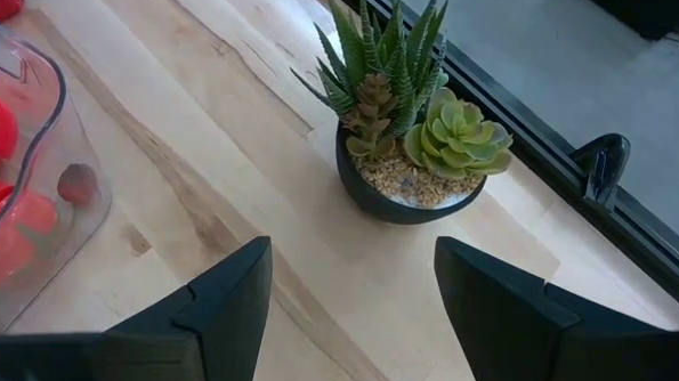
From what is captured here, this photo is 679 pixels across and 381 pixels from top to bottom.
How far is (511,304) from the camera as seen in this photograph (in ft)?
0.236

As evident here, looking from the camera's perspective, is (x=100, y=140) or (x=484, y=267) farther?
(x=100, y=140)

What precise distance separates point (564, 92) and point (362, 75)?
1855mm

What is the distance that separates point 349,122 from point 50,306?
0.200 meters

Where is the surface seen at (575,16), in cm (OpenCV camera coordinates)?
(125.0, -92.1, 198.0)

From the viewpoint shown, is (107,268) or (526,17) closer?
(107,268)

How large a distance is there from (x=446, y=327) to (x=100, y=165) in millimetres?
259

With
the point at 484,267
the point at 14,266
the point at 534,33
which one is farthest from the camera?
the point at 534,33

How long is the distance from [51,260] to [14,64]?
160 mm

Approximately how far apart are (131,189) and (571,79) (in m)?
2.026

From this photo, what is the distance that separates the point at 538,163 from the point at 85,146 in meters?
0.356

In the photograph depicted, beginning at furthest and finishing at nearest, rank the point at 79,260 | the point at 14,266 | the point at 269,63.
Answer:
the point at 269,63 → the point at 79,260 → the point at 14,266

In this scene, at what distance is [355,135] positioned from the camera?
221 millimetres

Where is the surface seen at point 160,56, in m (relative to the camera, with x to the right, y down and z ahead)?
(-0.145, -0.108, 0.294)

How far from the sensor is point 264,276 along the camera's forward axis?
3.64 inches

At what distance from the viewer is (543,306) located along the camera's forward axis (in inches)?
2.61

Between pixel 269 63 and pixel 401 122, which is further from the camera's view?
pixel 269 63

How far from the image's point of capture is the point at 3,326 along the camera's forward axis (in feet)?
0.641

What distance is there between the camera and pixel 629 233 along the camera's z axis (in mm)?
301

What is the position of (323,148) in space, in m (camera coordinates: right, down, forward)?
(-0.013, -0.033, 0.291)

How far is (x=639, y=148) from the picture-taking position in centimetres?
166.5

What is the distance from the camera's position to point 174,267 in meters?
0.230

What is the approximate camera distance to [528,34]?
183.8cm
